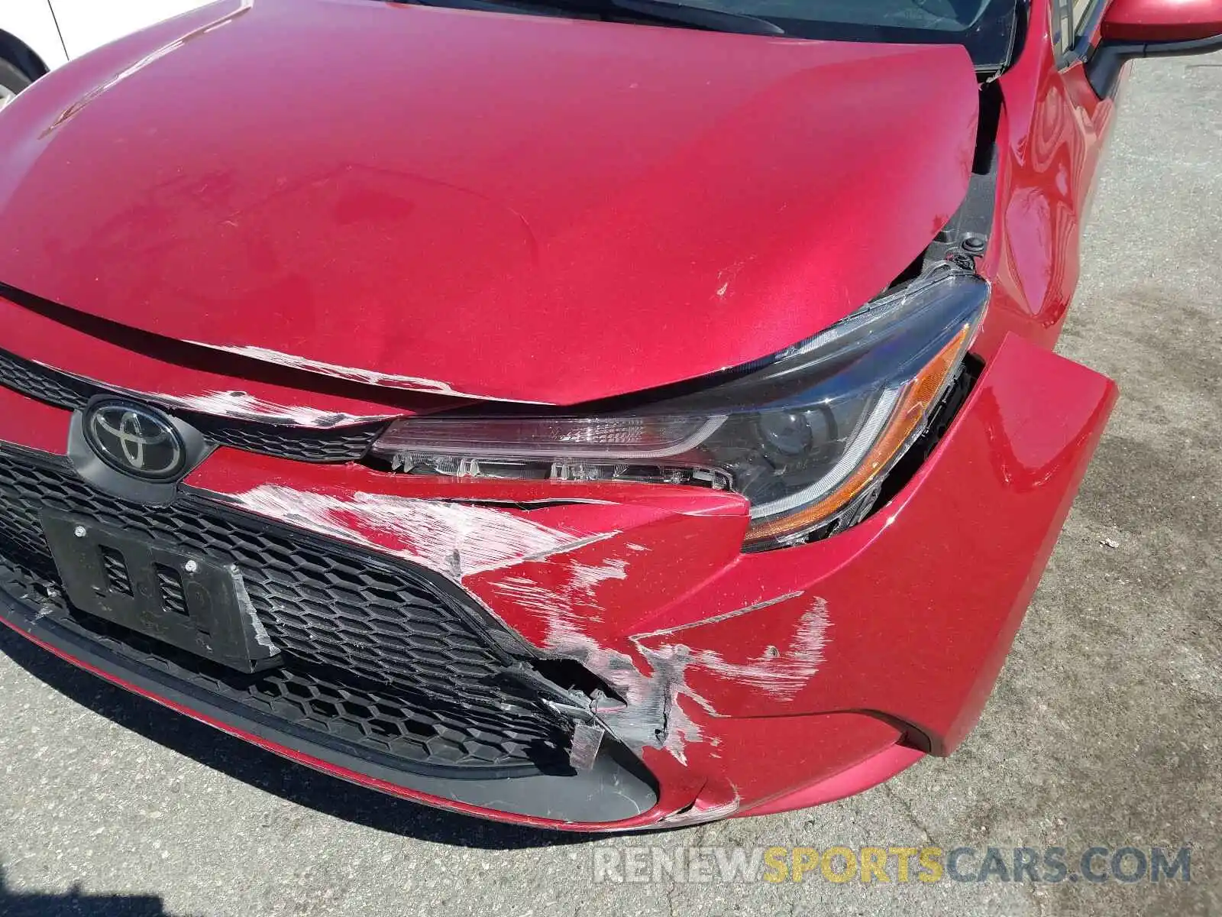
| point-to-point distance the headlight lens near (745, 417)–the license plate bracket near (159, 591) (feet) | 2 |
